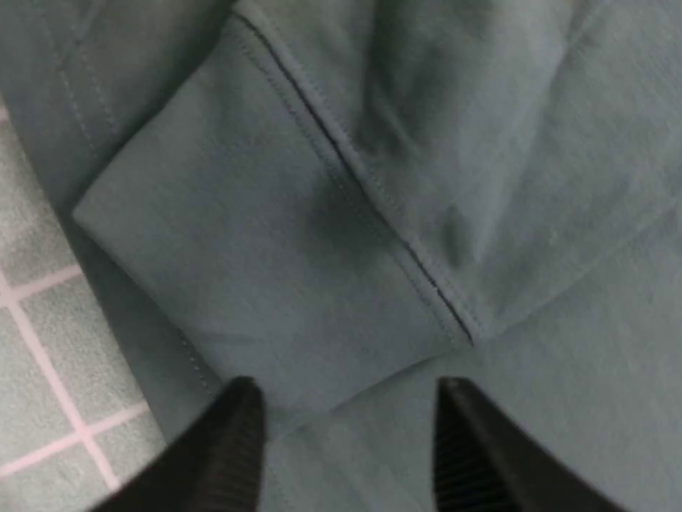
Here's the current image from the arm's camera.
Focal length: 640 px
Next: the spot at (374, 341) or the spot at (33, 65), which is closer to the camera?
the spot at (33, 65)
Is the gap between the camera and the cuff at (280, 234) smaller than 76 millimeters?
nope
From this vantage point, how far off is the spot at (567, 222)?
177 millimeters
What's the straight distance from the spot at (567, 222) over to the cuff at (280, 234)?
79 millimeters
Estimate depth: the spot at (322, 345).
172 millimeters
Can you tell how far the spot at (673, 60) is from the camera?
173 millimeters
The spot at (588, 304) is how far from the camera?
183 millimeters
